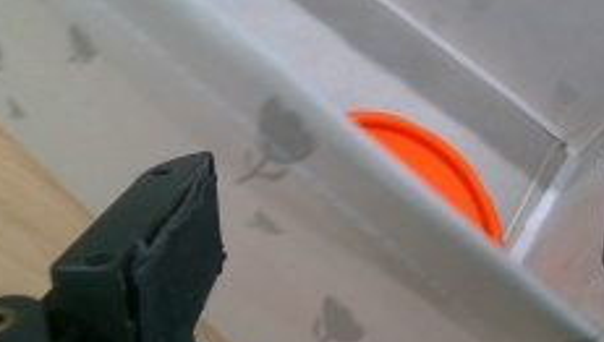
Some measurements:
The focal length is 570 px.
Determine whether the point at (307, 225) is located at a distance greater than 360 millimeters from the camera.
No.
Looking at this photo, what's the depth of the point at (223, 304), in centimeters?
26.7 centimeters.
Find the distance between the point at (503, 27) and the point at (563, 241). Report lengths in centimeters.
16.5 centimeters.
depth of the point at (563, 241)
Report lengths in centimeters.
32.0 centimeters.
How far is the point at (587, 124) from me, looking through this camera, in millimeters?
390 millimeters.
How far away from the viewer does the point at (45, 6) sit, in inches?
7.4 inches.
